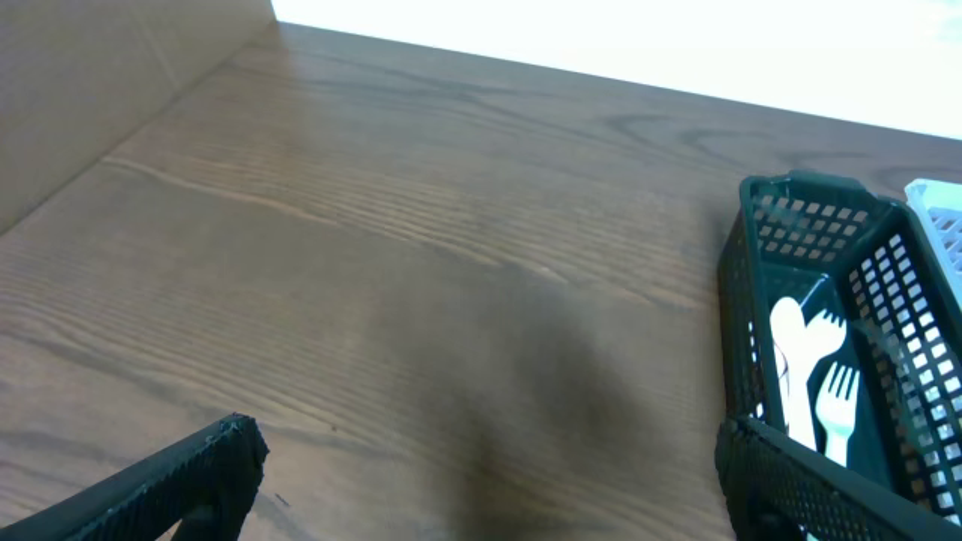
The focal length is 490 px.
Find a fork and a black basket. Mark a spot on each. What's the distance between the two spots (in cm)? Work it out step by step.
Fork: pixel (836, 400), depth ≈ 35.2 cm
Black basket: pixel (827, 247), depth ≈ 41.3 cm
Offset in the image plane ≈ 12.0 cm
Depth offset = 41.3 - 35.2 = 6.1 cm
Total distance = sqrt(offset in the image plane^2 + depth offset^2) = sqrt(12.0^2 + 6.1^2) = 13.5 cm
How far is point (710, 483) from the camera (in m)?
0.324
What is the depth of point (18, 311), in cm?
39.9
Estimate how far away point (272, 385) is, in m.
0.362
